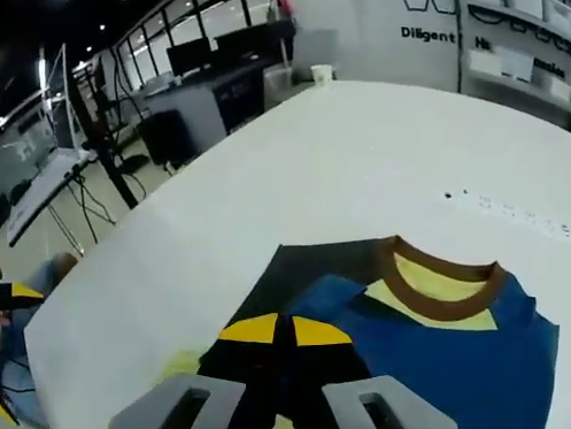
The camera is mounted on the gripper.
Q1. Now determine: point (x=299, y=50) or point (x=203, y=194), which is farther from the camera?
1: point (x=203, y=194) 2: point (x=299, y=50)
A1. 2

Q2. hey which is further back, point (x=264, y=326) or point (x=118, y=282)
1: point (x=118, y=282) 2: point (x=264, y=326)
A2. 1

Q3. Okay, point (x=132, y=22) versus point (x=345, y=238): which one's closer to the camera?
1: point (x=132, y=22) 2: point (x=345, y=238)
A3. 2

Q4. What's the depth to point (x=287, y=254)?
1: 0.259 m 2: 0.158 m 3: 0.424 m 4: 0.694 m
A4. 1

